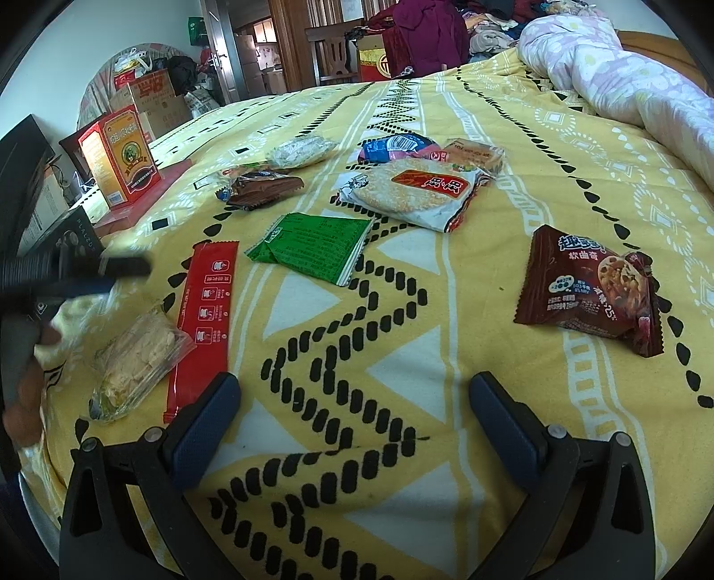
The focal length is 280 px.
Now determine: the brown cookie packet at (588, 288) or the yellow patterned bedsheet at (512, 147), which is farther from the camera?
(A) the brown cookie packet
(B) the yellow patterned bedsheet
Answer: B
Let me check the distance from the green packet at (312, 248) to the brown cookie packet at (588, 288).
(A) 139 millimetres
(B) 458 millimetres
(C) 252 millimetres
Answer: A
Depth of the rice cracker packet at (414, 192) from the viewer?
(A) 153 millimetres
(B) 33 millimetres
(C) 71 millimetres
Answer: A
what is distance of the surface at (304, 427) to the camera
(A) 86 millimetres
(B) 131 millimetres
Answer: A
